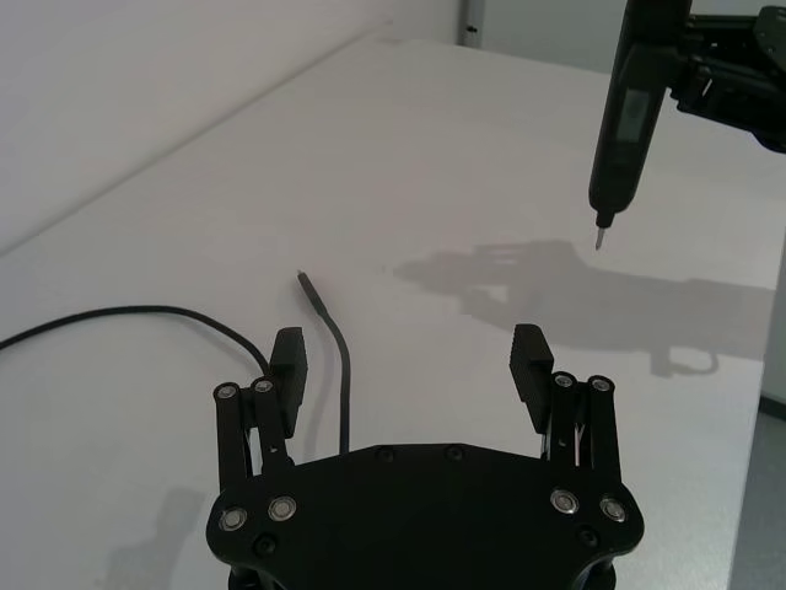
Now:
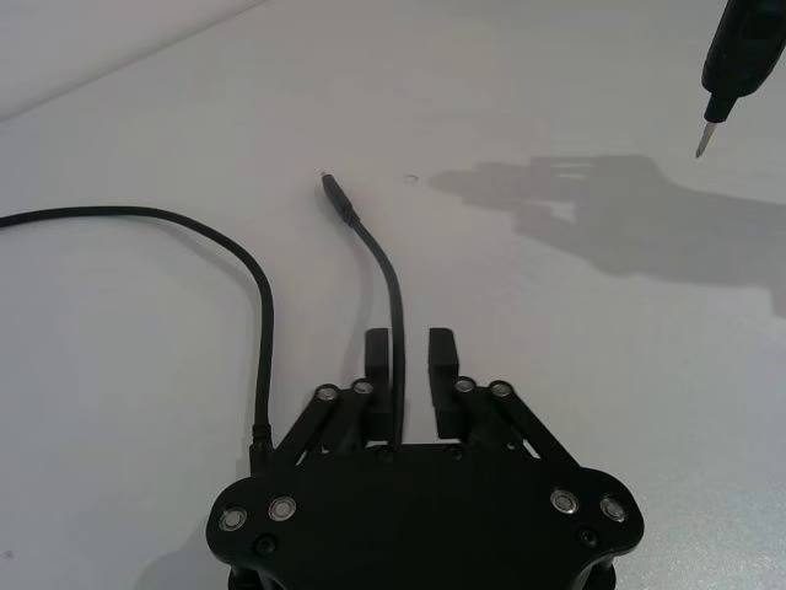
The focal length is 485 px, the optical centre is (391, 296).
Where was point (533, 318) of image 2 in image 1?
[471, 388]
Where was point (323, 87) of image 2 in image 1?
[304, 186]
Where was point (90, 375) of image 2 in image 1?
[133, 452]
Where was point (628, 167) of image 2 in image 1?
[551, 250]
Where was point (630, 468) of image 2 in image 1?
hidden
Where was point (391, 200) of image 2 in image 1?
[361, 291]
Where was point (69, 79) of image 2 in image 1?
[91, 189]
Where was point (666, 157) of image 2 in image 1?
[583, 240]
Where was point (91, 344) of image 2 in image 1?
[132, 426]
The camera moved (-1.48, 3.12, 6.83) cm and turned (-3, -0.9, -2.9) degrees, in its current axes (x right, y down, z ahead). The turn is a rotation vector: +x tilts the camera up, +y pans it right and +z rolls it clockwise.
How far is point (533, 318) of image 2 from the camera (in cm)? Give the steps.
In image 1: (471, 388)
Lens distortion: small
Without the rotation = (471, 388) rotated by (3, 0.9, 2.9) degrees = (474, 366)
Shift in x = 474 - 533 = -59 px
Pixels from centre = 474 - 391 = 83 px
Depth = (focal length * move right - pixels from centre * move ahead) / shift = (485 * (-1.48) - 83 * 6.83) / (-59) = (-717.8 - 566.89) / (-59) = -1284.69 / (-59) = 21.8 cm
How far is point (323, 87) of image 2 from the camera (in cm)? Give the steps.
In image 1: (304, 186)
Lens distortion: small
Without the rotation = (304, 186) rotated by (3, 0.9, 2.9) degrees = (317, 155)
Shift in y = 155 - 87 = 68 px
Pixels from centre = 155 - 296 = -141 px
Depth = (focal length * move down - pixels from centre * move ahead) / shift = (485 * 3.12 - (-141) * 6.83) / 68 = (1513.2 - (-963.03)) / 68 = 2476.23 / 68 = 36.4 cm
